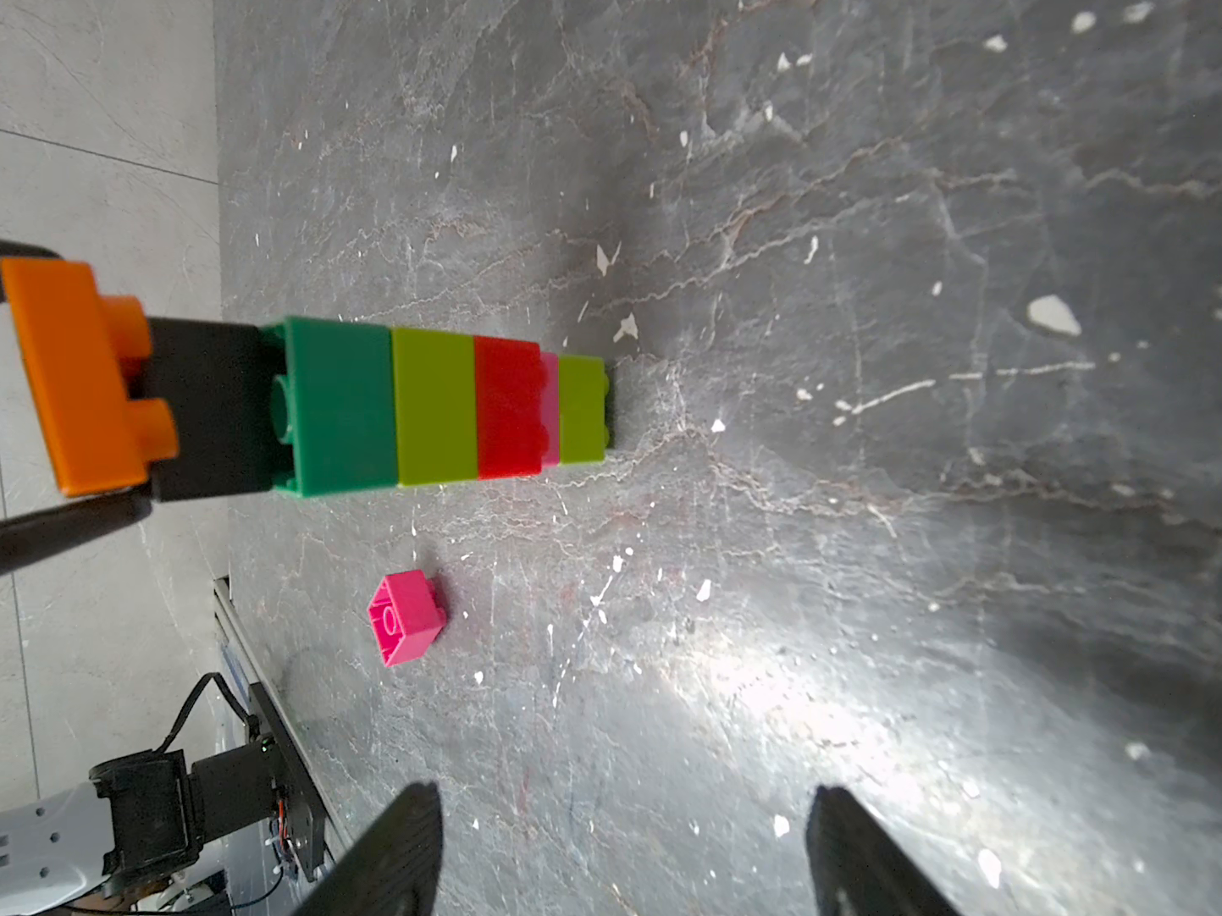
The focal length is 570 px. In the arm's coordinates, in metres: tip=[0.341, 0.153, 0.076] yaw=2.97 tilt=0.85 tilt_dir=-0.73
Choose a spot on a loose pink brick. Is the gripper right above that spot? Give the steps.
Loose pink brick: pixel (406, 613)
Going straight down, the gripper lands at: (825, 692)
Offset right in the image: about -0.199 m
Offset up in the image: about -0.015 m (measured in the arm's xy plane; from this camera angle, the point appears above the landing spot)
Image right, in the arm's axes = (cos(yaw), sin(yaw)) = (cos(2.97), sin(2.97)) = (-0.985, 0.171)
Image up, in the arm's axes = (-sin(yaw), cos(yaw)) = (-0.171, -0.985)
Move = offset right * image right + offset up * image up = -0.199 * (-0.985, 0.171) + (-0.015) * (-0.171, -0.985) = (0.199, -0.019) m
Goal = tip + move = (0.341, 0.153) + (0.199, -0.019) = (0.540, 0.134) m
Length of the move = sqrt(0.199^2 + (-0.019)^2) = 0.200 m
Lined up (within 0.02 m)? 0.200 >= 0.02, so no
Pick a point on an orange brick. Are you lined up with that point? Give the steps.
Orange brick: pixel (71, 372)
Going straight down, the gripper lands at: (825, 692)
Offset right in the image: about -0.059 m
Offset up in the image: about 0.067 m
Image right, in the arm's axes = (cos(yaw), sin(yaw)) = (cos(2.97), sin(2.97)) = (-0.985, 0.171)
Image up, in the arm's axes = (-sin(yaw), cos(yaw)) = (-0.171, -0.985)
Move = offset right * image right + offset up * image up = -0.059 * (-0.985, 0.171) + 0.067 * (-0.171, -0.985) = (0.047, -0.076) m
Goal = tip + move = (0.341, 0.153) + (0.047, -0.076) = (0.388, 0.077) m
Length of the move = sqrt(0.047^2 + (-0.076)^2) = 0.089 m
Lined up (within 0.02 m)? 0.089 >= 0.02, so no
